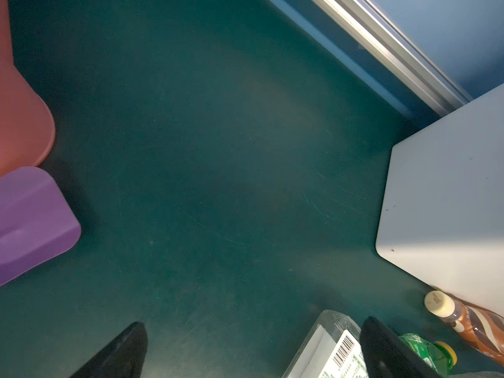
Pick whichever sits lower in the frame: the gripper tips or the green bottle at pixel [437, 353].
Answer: the green bottle at pixel [437, 353]
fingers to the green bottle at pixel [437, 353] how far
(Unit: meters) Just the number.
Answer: 0.327
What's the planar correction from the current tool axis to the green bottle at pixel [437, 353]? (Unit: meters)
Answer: 0.242 to the right, then 0.195 down
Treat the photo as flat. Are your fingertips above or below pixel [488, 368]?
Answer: above
